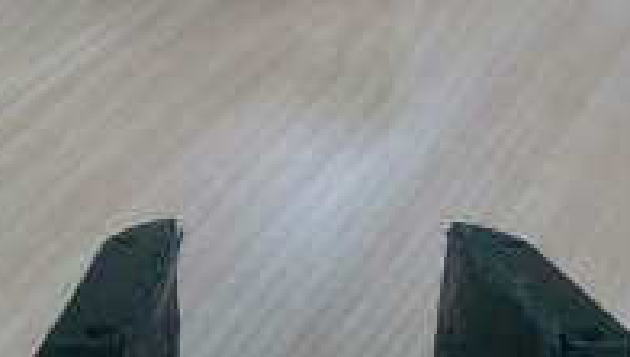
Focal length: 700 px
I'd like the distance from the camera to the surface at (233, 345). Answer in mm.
Roughly 194 mm.
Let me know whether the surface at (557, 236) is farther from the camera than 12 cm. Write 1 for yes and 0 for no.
1
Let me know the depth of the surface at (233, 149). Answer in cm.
Its depth is about 23.2 cm.
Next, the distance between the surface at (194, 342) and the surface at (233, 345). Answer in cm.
Roughly 1.1 cm in a straight line.
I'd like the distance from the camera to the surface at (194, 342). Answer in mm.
Approximately 194 mm.
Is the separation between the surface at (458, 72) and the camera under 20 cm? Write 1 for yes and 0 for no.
0
